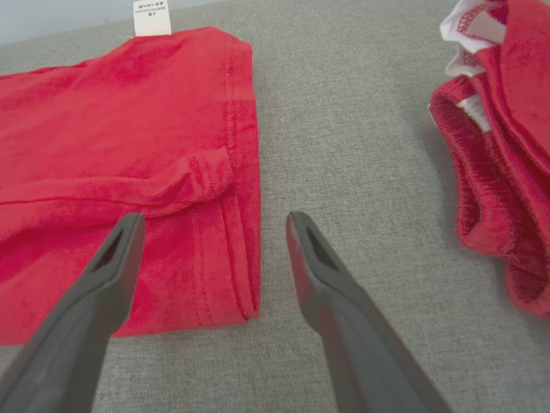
Q1. Could you estimate how far point (522, 233) is from the camera? A rough figure will do.
A1. 151 mm.

Q2. Could you estimate how far point (367, 137) is from the camera? A rough figure will do.
A2. 207 mm.

Q3. Could you estimate how far point (337, 115) is from the camera? A rough figure will do.
A3. 217 mm.

Q4. Could you estimate how far point (195, 222) is from the camera? A rough figure will do.
A4. 169 mm.

